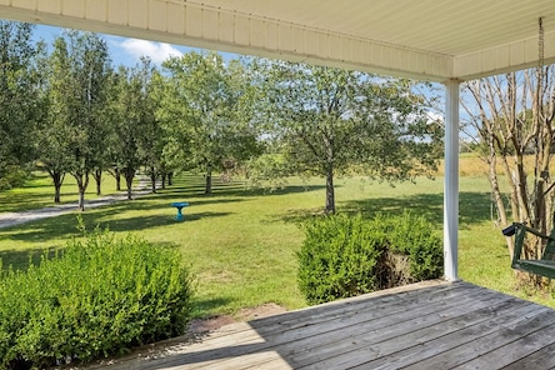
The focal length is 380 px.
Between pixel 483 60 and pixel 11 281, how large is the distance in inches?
159

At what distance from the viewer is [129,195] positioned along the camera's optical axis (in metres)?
16.0

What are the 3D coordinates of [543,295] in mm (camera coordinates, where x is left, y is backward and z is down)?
(-2991, -4461, 1244)

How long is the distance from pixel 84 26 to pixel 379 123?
832 cm

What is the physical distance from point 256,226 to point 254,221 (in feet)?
2.27

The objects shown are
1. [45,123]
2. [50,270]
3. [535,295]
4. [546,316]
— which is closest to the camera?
[50,270]

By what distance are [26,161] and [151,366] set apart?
31.7 ft

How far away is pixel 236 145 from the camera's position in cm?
1595

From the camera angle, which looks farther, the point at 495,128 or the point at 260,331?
the point at 495,128

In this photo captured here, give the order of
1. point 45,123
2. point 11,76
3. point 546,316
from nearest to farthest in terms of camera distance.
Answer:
point 546,316 → point 11,76 → point 45,123

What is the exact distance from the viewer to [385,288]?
12.8ft

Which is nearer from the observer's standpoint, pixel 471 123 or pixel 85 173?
pixel 471 123

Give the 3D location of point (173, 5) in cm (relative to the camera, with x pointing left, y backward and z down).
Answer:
(65, -226, -111)

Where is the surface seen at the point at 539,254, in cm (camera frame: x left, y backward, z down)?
(-292, -440, 77)

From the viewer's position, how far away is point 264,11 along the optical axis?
249 cm

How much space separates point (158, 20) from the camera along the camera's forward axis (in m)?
2.23

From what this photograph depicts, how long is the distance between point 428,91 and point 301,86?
124 inches

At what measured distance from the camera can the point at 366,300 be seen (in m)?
3.31

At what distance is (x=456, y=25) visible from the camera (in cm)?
280

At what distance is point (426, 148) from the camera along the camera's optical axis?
9774 millimetres

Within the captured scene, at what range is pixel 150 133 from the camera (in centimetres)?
1640

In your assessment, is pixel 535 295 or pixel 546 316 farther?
pixel 535 295

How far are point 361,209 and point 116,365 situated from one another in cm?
1006
